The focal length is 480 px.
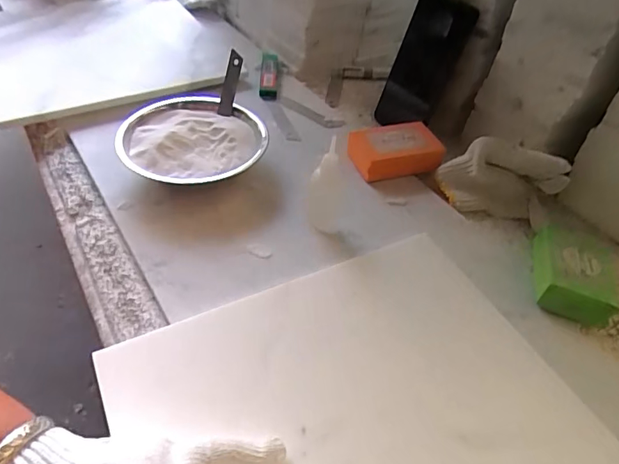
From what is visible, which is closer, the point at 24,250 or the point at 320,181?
the point at 320,181

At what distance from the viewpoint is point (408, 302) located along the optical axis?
0.401 metres

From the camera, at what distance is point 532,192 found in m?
0.505

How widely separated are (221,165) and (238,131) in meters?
0.060

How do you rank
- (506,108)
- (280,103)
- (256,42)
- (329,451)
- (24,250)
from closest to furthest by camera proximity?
(329,451) < (506,108) < (280,103) < (256,42) < (24,250)

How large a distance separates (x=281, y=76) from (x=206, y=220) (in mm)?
276

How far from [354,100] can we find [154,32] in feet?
1.060

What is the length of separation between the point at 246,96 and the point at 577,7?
1.280 ft

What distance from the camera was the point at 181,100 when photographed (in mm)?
550

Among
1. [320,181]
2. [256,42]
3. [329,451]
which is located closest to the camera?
[329,451]

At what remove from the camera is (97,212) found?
479 millimetres

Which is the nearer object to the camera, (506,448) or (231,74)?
(506,448)

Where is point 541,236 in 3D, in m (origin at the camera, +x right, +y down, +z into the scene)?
(0.225, 0.005, 0.466)

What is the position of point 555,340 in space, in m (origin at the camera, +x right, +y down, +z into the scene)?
(0.204, 0.091, 0.400)

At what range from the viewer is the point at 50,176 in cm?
52.2

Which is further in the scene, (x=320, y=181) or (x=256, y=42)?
(x=256, y=42)

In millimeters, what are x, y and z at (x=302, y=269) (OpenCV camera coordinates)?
(-6, 33, 424)

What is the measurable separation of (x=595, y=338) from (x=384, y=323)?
18.7 centimetres

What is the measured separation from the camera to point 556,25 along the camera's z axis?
1.501ft

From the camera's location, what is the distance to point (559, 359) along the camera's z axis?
0.387 meters

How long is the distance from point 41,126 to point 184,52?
0.232 meters

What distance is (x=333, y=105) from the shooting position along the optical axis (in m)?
0.653

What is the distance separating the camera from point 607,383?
14.86 inches
